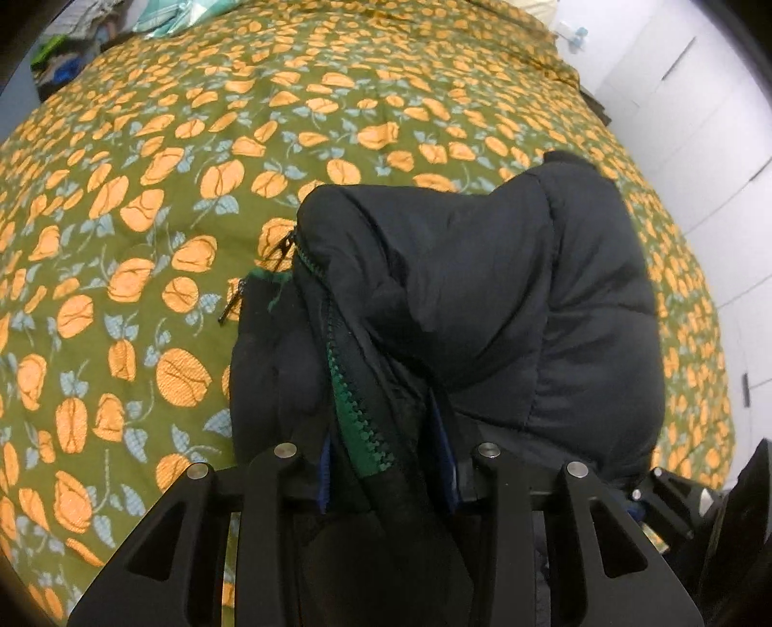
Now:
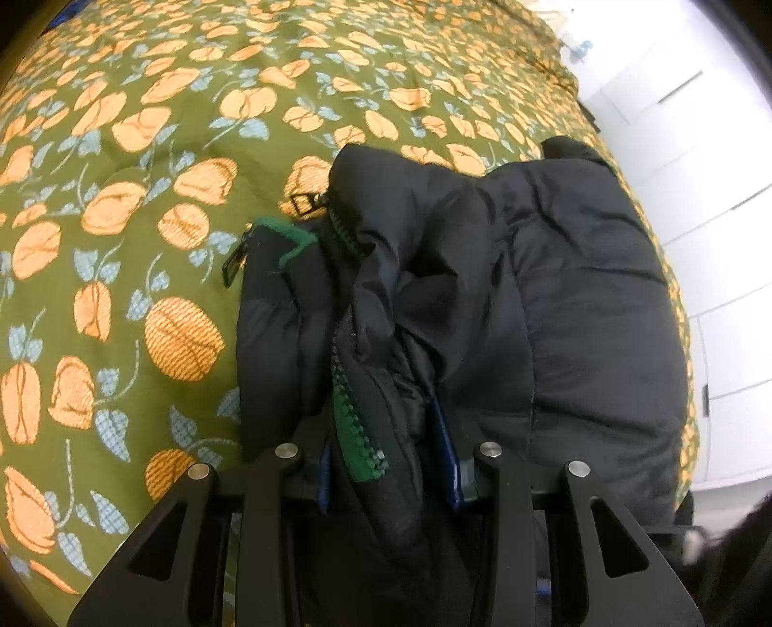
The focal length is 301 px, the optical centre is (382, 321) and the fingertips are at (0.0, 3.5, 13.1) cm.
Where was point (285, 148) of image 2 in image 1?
[254, 216]
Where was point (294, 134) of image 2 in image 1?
[261, 201]
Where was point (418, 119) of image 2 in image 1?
[384, 157]
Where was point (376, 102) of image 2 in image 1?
[342, 148]
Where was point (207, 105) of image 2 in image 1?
[190, 187]
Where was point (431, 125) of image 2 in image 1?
[396, 160]
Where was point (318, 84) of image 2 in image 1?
[285, 144]
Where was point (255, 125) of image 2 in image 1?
[227, 201]
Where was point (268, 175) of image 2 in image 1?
[242, 241]
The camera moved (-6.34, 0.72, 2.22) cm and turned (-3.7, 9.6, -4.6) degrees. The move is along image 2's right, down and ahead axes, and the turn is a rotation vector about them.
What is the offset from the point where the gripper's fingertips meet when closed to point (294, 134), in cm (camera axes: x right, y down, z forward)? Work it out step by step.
Match in image 1: (261, 201)
Lens distortion: large, but it has little effect on this depth
Corrected for the turn = (261, 201) rotated by (3.7, -9.6, 4.6) degrees = (205, 153)
Parallax in x = 205 - 294 = -89 px
Pixels from centre = 205 - 382 = -177 px
Depth = (focal length * move right - pixels from centre * move ahead) / parallax = (301 * (-6.34) - (-177) * 2.22) / (-89) = (-1908.34 - (-392.94)) / (-89) = -1515.4 / (-89) = 17.0 cm
Right of the camera ≈ -6.1 cm
Down from the camera ≈ -12.8 cm
From the fingertips = (right, down, depth) - fingertips = (-6.1, -12.8, 17.0) - (0.0, 3.5, 13.1) = (-6.1, -16.3, 3.9) cm
Between the fingers? no
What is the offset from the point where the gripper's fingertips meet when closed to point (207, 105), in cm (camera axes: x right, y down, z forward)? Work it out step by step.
Match in image 1: (190, 187)
Lens distortion: large, but it has little effect on this depth
Corrected for the turn = (190, 187) rotated by (3.7, -9.6, 4.6) degrees = (116, 122)
Parallax in x = 116 - 207 = -91 px
Pixels from centre = 116 - 382 = -266 px
Depth = (focal length * move right - pixels from centre * move ahead) / parallax = (301 * (-6.34) - (-266) * 2.22) / (-91) = (-1908.34 - (-590.52)) / (-91) = -1317.82 / (-91) = 14.5 cm
Right of the camera ≈ -12.6 cm
Down from the camera ≈ -15.5 cm
From the fingertips = (right, down, depth) - fingertips = (-12.6, -15.5, 14.5) - (0.0, 3.5, 13.1) = (-12.6, -19.0, 1.4) cm
Between the fingers? no
